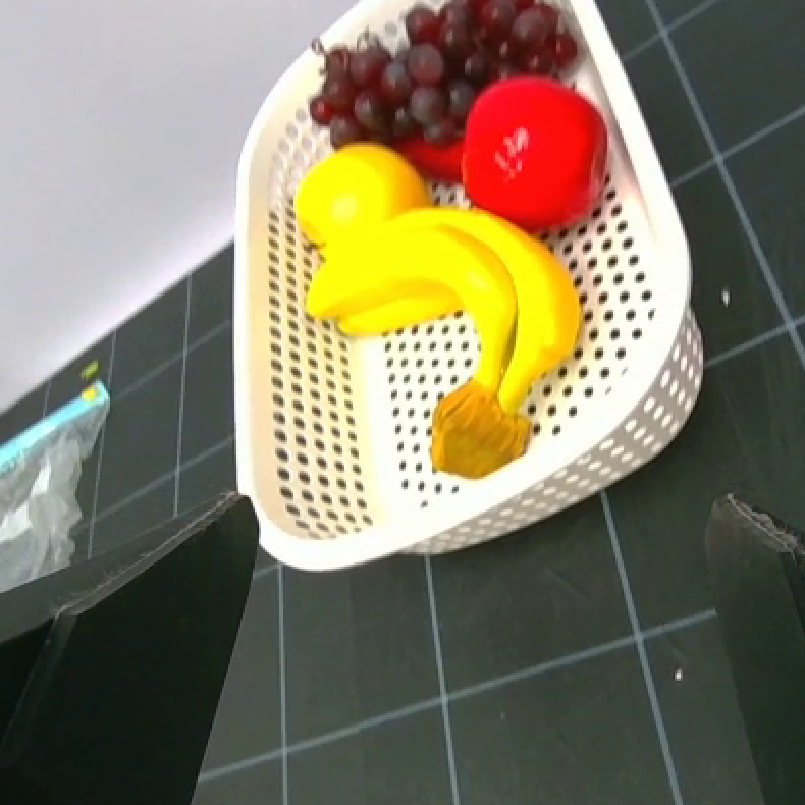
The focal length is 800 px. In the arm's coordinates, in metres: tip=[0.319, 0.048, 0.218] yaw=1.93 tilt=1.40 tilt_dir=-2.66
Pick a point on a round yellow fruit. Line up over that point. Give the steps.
Round yellow fruit: at (363, 186)
Going straight down, the gripper lands at: (801, 678)
Error right in the image: about -0.169 m
Error up in the image: about 0.269 m
Image right, in the arm's axes = (cos(yaw), sin(yaw)) = (cos(1.93), sin(1.93)) = (-0.352, 0.936)
Image up, in the arm's axes = (-sin(yaw), cos(yaw)) = (-0.936, -0.352)
Move = error right * image right + error up * image up = -0.169 * (-0.352, 0.936) + 0.269 * (-0.936, -0.352) = (-0.192, -0.253) m
New position = tip + move = (0.319, 0.048) + (-0.192, -0.253) = (0.127, -0.205) m
Length of the move = sqrt((-0.192)^2 + (-0.253)^2) = 0.318 m
Lined up before the move (within 0.02 m)? 0.318 >= 0.02, so no
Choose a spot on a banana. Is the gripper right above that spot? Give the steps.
Banana: at (400, 263)
Going straight down, the gripper lands at: (801, 678)
Error right in the image: about -0.142 m
Error up in the image: about 0.205 m
Image right, in the arm's axes = (cos(yaw), sin(yaw)) = (cos(1.93), sin(1.93)) = (-0.352, 0.936)
Image up, in the arm's axes = (-sin(yaw), cos(yaw)) = (-0.936, -0.352)
Move = error right * image right + error up * image up = -0.142 * (-0.352, 0.936) + 0.205 * (-0.936, -0.352) = (-0.142, -0.205) m
New position = tip + move = (0.319, 0.048) + (-0.142, -0.205) = (0.177, -0.157) m
Length of the move = sqrt((-0.142)^2 + (-0.205)^2) = 0.249 m
Lined up (within 0.02 m)? 0.249 >= 0.02, so no
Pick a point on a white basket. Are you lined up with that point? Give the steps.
White basket: at (333, 410)
Going straight down, the gripper lands at: (801, 678)
Error right in the image: about -0.221 m
Error up in the image: about 0.161 m
Image right, in the arm's axes = (cos(yaw), sin(yaw)) = (cos(1.93), sin(1.93)) = (-0.352, 0.936)
Image up, in the arm's axes = (-sin(yaw), cos(yaw)) = (-0.936, -0.352)
Move = error right * image right + error up * image up = -0.221 * (-0.352, 0.936) + 0.161 * (-0.936, -0.352) = (-0.073, -0.264) m
New position = tip + move = (0.319, 0.048) + (-0.073, -0.264) = (0.246, -0.216) m
Length of the move = sqrt((-0.073)^2 + (-0.264)^2) = 0.274 m
Lined up (within 0.02 m)? 0.274 >= 0.02, so no
